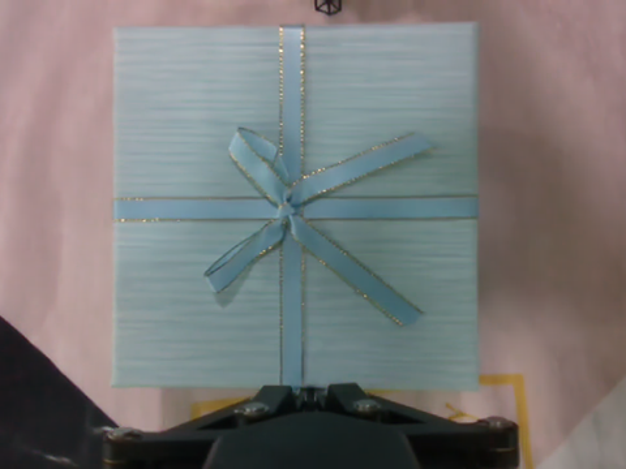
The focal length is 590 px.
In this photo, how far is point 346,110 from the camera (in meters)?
0.240

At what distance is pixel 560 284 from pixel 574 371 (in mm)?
46

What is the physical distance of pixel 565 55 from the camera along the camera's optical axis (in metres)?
0.346

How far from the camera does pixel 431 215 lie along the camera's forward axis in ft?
0.745

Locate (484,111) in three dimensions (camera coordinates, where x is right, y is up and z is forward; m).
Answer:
(0.100, 0.072, 0.341)

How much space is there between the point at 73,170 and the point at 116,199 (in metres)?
0.128

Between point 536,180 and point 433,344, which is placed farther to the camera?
point 536,180

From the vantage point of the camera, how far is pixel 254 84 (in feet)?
0.798

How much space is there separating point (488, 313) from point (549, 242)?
52mm

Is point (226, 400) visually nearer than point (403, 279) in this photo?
No

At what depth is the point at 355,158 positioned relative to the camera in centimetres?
23.2

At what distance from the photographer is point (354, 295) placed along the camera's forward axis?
0.231 m

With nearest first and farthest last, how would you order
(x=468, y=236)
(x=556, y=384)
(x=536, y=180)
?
(x=468, y=236) → (x=556, y=384) → (x=536, y=180)

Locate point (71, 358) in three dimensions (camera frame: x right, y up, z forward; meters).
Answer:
(-0.130, -0.067, 0.321)

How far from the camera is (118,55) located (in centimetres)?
24.7

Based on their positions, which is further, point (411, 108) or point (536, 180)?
point (536, 180)

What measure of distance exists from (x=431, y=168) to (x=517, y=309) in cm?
12.5

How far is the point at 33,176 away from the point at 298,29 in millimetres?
192

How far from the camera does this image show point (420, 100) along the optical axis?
0.239m

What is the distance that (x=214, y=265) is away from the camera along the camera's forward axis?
0.233 meters

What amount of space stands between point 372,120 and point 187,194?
3.16 inches

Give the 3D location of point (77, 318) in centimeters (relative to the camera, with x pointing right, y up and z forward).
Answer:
(-12.9, -4.6, 32.6)

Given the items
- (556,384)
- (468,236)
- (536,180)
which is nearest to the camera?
(468,236)
